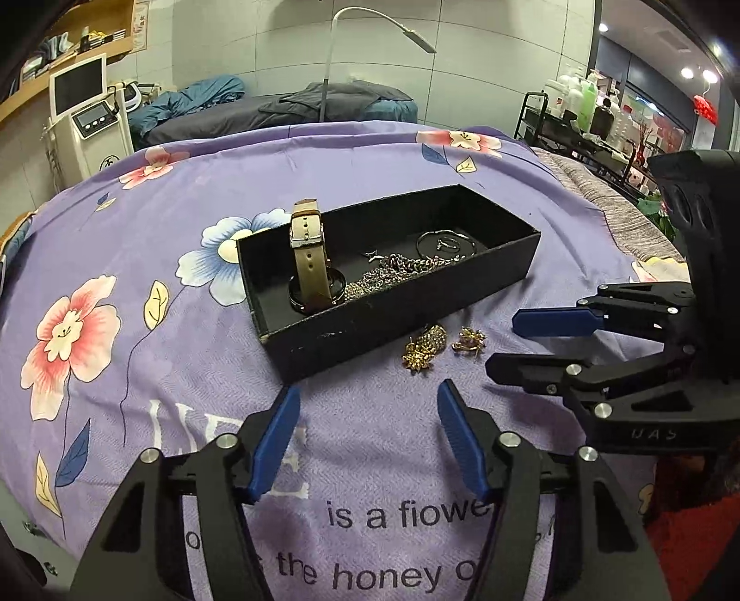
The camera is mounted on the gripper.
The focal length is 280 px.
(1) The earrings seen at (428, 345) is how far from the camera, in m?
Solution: Its depth is about 0.158 meters.
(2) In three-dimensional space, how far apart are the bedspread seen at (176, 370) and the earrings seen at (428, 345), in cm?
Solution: roughly 15.0 centimeters
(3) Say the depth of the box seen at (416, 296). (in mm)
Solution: It's about 148 millimeters away.
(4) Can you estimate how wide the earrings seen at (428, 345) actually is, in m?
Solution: 0.018 meters, roughly.
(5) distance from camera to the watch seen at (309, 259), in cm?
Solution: 15.2 centimeters or so.
